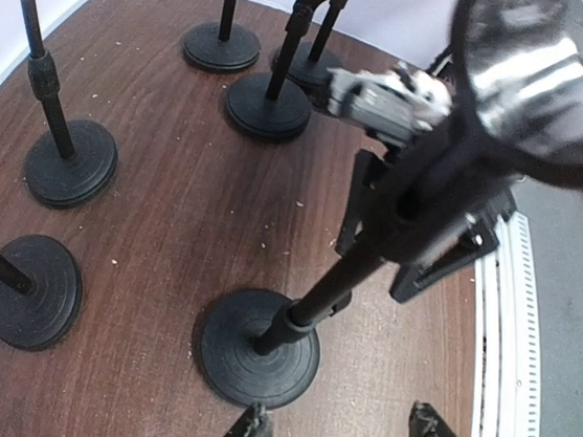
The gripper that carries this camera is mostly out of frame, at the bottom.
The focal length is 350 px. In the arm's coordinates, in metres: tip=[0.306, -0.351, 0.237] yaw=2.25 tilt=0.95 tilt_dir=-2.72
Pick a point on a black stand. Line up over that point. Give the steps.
Black stand: at (37, 271)
Spot straight below the gripper: (254, 409)
Offset right in the image: about -0.219 m
Offset up in the image: about 0.084 m
Image right, in the arm's axes = (cos(yaw), sin(yaw)) = (cos(2.25), sin(2.25)) = (-0.628, 0.778)
Image up, in the arm's axes = (-sin(yaw), cos(yaw)) = (-0.778, -0.628)
Move = offset right * image right + offset up * image up = -0.219 * (-0.628, 0.778) + 0.084 * (-0.778, -0.628) = (0.072, -0.223) m
Goal = tip + move = (0.306, -0.351) + (0.072, -0.223) = (0.378, -0.574) m
Length of the move = sqrt(0.072^2 + (-0.223)^2) = 0.234 m
Lined up already (within 0.02 m)? 0.234 >= 0.02, so no
